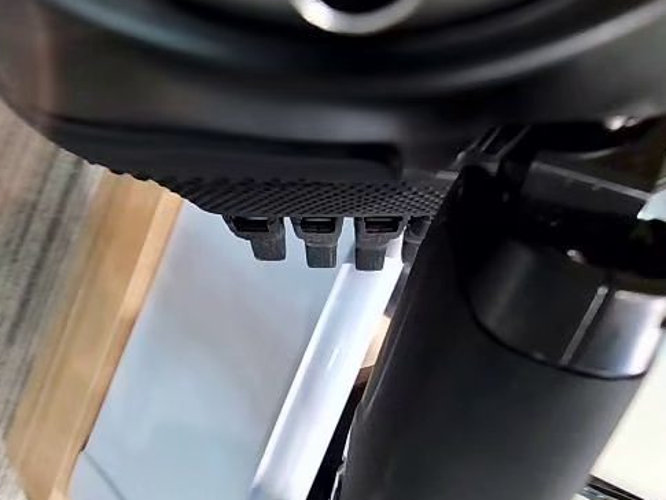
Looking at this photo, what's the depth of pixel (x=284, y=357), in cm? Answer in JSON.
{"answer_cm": 27}

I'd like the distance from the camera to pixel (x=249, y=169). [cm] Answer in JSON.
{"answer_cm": 6}

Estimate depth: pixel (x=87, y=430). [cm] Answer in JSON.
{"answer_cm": 44}

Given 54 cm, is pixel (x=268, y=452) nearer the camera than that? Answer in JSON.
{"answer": true}

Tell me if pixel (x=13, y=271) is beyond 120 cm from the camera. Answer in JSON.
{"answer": false}

